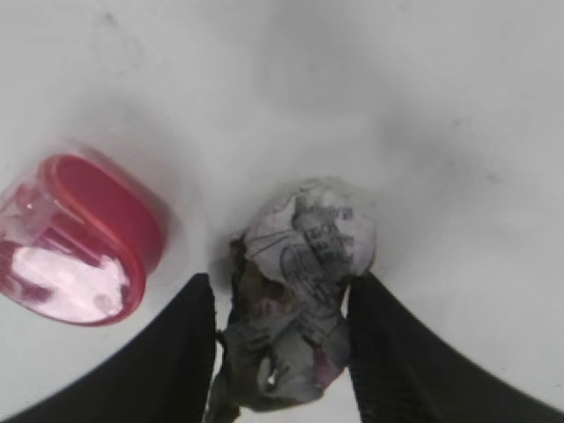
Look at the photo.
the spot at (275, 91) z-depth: 10 cm
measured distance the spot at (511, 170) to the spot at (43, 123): 12 cm
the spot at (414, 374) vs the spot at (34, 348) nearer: the spot at (414, 374)
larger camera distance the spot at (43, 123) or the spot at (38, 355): the spot at (38, 355)
